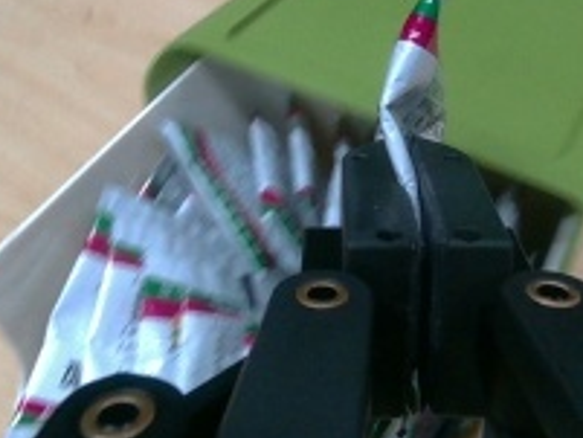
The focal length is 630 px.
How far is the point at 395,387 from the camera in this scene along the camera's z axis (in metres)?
0.08

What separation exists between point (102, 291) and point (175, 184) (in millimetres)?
44

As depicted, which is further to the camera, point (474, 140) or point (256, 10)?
point (256, 10)

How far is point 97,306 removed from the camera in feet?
0.65

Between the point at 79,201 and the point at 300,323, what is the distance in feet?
0.48

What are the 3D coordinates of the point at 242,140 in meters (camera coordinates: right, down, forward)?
(-0.019, -0.031, 0.248)

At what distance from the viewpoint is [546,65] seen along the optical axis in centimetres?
19.2

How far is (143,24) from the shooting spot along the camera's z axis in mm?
445

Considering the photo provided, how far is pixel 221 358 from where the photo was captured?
0.18m

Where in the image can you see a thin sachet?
(413,82)

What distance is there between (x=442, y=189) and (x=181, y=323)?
115mm

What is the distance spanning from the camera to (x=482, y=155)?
166 millimetres

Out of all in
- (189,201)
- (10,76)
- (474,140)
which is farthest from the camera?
(10,76)

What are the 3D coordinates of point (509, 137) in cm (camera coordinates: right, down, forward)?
(6.1, -2.3, 17.0)

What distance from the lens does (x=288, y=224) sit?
20.2 centimetres

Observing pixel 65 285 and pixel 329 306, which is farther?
pixel 65 285

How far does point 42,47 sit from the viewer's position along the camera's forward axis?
0.43m
